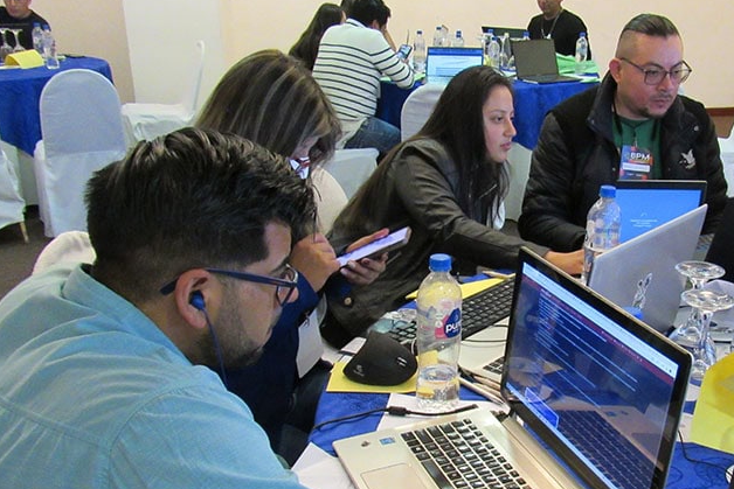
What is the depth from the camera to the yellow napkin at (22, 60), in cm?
485.2
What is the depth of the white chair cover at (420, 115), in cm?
414.5
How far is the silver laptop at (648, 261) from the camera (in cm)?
156.3
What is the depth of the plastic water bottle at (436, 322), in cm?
154.3
